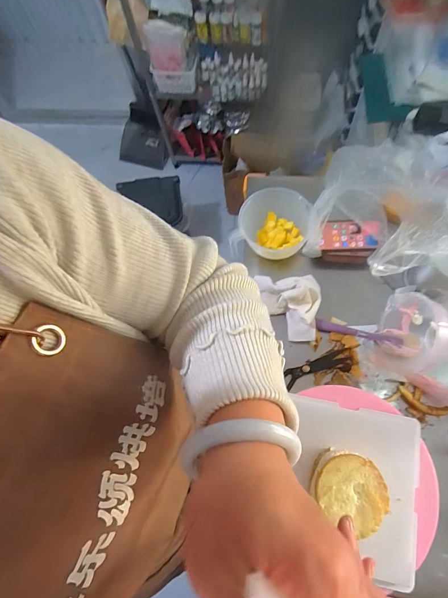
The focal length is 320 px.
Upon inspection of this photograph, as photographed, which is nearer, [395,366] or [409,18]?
[395,366]

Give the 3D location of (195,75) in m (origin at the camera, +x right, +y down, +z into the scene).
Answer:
(-0.097, -0.939, 1.505)

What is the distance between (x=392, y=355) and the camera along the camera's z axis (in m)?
0.60

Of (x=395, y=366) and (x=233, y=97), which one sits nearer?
(x=395, y=366)

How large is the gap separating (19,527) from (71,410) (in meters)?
0.07

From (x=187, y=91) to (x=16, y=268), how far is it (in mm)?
1595

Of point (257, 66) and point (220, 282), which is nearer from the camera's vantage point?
point (220, 282)

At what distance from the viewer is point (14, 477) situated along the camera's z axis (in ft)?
0.71

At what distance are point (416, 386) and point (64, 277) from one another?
0.63 metres

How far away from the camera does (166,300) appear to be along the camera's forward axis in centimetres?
29.2

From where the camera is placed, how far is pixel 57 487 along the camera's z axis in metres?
0.23

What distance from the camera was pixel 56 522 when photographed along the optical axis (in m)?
0.22

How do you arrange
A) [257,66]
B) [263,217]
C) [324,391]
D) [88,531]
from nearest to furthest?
[88,531] < [324,391] < [263,217] < [257,66]

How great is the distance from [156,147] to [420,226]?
177.4 centimetres

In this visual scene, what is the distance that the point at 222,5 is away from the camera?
56.62 inches

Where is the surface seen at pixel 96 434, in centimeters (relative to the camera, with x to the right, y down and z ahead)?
(-9.6, 10.8, 25.5)

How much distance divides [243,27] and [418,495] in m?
1.77

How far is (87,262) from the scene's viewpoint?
0.824 ft

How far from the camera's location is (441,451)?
0.57 m

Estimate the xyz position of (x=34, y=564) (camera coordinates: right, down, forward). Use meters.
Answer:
(-0.117, 0.170, 0.204)

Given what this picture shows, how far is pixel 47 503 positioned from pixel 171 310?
0.537 feet

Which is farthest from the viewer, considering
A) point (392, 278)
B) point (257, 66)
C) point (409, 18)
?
point (257, 66)

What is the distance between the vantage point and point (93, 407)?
0.25m
